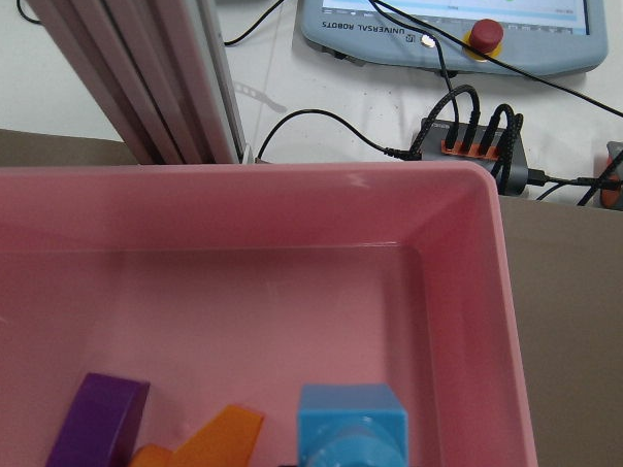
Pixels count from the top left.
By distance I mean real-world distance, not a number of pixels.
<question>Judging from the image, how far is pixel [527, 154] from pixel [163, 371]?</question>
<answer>A string stretched from pixel [527, 154] to pixel [163, 371] would measure 380 mm.</answer>
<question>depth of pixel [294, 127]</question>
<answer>Measured from the camera, pixel [294, 127] is 466 mm away.</answer>
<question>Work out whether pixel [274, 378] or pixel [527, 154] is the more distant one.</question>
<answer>As for pixel [274, 378] and pixel [527, 154], the farther away is pixel [527, 154].</answer>
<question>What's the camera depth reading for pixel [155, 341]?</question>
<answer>In this image, the depth of pixel [155, 341] is roughly 293 mm.</answer>
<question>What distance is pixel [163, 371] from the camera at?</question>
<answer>The estimated depth of pixel [163, 371] from the camera is 288 mm.</answer>
